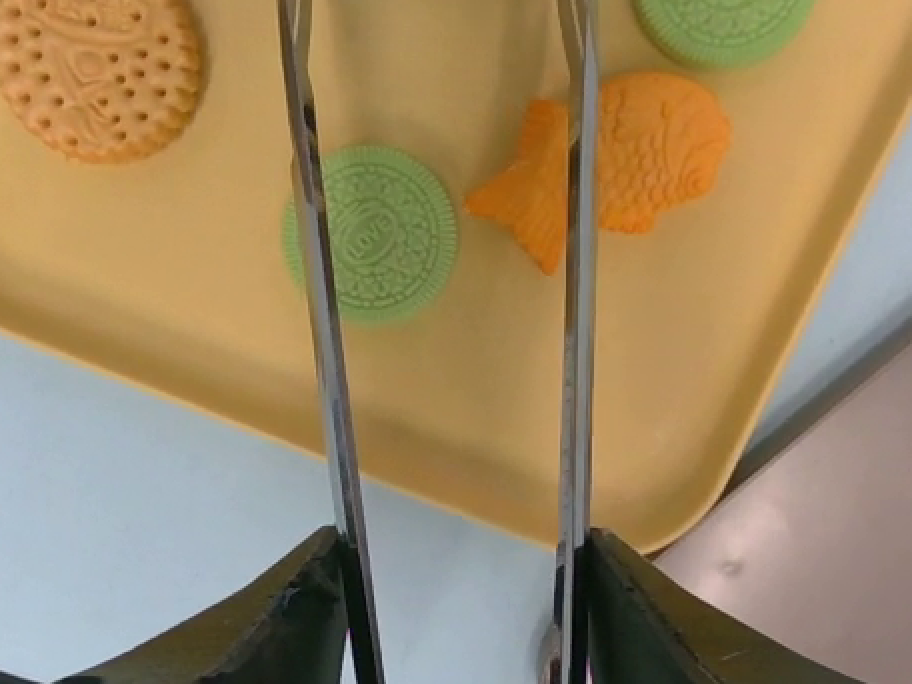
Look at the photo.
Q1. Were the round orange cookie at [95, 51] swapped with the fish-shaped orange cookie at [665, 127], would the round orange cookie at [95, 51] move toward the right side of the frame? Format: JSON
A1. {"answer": "yes"}

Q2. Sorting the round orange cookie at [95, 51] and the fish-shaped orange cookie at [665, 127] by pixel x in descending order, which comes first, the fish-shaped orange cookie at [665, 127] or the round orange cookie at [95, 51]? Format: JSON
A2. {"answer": "the fish-shaped orange cookie"}

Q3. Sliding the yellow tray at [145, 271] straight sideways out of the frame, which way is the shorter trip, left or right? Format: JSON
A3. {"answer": "left"}

